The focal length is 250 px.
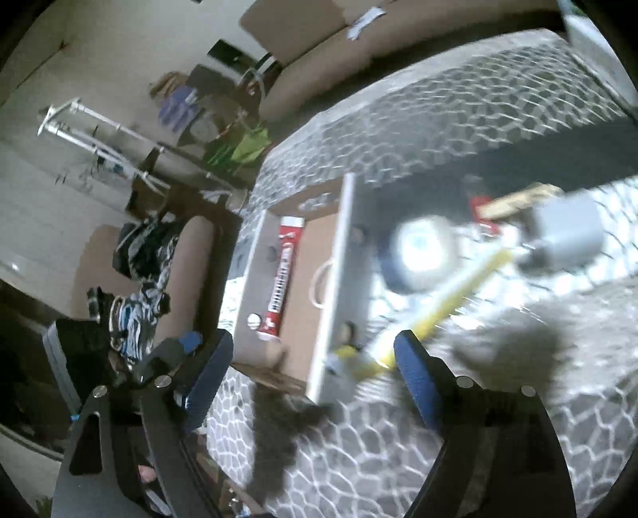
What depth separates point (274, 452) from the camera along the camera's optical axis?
277mm

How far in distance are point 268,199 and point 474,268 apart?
0.468 meters

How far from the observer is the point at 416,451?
168 millimetres

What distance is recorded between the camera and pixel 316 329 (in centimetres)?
31.0

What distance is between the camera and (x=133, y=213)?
1.217 m

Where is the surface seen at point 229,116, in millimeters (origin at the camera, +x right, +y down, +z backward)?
(-623, -1096, -1511)

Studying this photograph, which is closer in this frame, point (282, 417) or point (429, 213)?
point (429, 213)

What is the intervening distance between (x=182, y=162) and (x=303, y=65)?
867 mm

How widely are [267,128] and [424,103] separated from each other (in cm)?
110.7

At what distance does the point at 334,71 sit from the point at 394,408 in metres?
1.092

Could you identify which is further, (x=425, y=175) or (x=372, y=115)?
(x=372, y=115)

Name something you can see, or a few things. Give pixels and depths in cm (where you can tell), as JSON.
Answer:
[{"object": "yellow-and-white tube", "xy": [451, 307], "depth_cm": 17.6}, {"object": "box", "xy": [297, 315], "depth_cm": 34.4}, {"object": "grey block", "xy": [566, 235]}]

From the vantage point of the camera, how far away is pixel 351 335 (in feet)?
0.742

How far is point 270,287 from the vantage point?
378mm

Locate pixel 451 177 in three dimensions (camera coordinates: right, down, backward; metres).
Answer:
(0.166, -0.105, -0.250)

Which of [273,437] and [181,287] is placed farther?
[181,287]

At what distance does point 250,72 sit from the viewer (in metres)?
1.015

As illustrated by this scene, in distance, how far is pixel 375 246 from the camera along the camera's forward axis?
0.292 m
